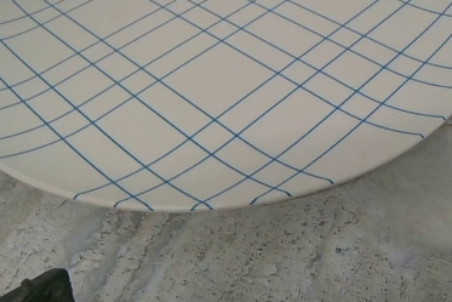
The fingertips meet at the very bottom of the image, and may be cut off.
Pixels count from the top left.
So how far away from us is the plate at x=236, y=47 in this picture? Measure in mm. Answer in a sentence.

Along the camera's viewing axis, the plate at x=236, y=47 is 214 millimeters out.

Should the end effector go left or right so it's aligned with the plate at x=236, y=47? Answer in a sentence.

From the hand's current position, the plate at x=236, y=47 is to the left.

